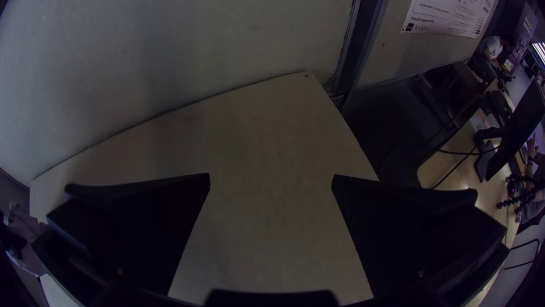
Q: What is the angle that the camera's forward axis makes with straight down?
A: 23 degrees
